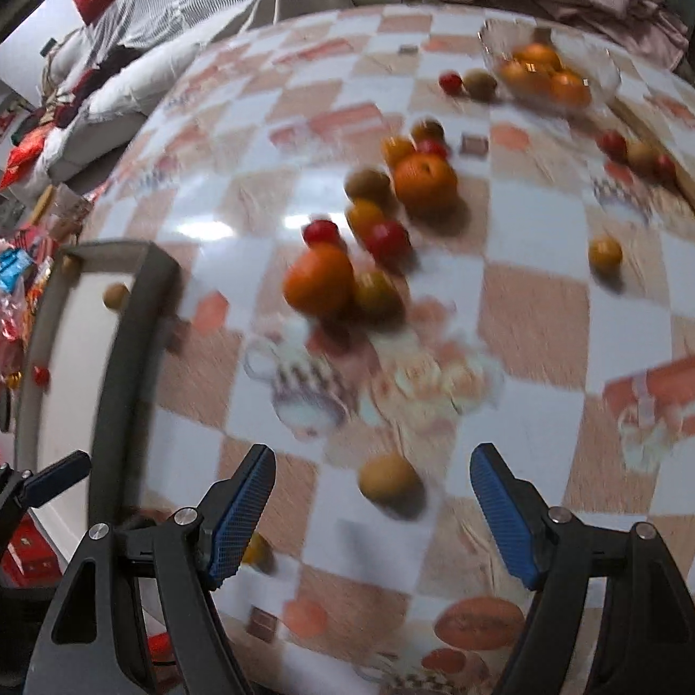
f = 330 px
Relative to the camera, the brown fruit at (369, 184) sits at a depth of 17.0 cm.
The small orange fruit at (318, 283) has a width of 3.7 cm.
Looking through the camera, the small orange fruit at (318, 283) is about 15.1 cm away.
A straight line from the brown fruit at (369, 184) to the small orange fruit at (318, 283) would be 7.2 cm long.
